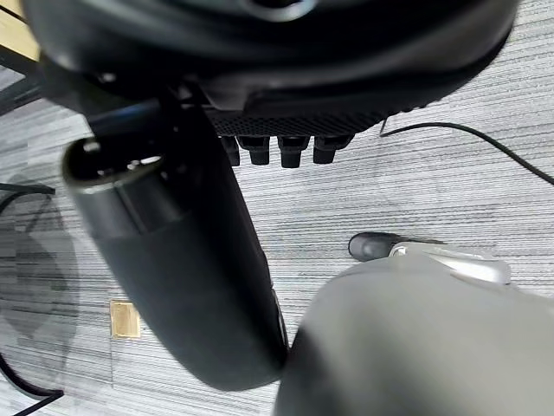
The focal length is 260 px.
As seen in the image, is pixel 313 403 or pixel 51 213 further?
pixel 51 213

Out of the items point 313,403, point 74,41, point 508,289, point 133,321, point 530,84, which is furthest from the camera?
point 133,321

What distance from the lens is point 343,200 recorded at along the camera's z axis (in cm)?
63.0

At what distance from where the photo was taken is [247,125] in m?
0.08

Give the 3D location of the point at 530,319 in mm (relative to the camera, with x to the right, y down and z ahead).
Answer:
(92, 37, 94)

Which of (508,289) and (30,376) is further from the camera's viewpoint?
(30,376)

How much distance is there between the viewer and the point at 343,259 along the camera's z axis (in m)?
0.62

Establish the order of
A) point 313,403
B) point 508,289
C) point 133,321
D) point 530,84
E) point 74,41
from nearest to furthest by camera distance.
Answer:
1. point 74,41
2. point 313,403
3. point 508,289
4. point 530,84
5. point 133,321

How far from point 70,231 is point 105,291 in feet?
0.91

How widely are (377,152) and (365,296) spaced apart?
22.29 inches

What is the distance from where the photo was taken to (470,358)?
0.08 metres

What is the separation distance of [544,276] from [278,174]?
601 millimetres

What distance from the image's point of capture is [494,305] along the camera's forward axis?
106 millimetres

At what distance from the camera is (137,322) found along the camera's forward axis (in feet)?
2.72

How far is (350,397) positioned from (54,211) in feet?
4.16

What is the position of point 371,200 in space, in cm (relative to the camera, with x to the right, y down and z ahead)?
(22.3, -3.8, 60.9)

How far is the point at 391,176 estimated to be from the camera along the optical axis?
59.9 cm

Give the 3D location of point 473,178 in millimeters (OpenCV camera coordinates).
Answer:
(418, -80, 553)

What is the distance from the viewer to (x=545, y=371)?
7.2 centimetres

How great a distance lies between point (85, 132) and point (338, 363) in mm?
1194

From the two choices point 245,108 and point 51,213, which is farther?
point 51,213

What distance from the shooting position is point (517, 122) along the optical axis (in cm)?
53.6
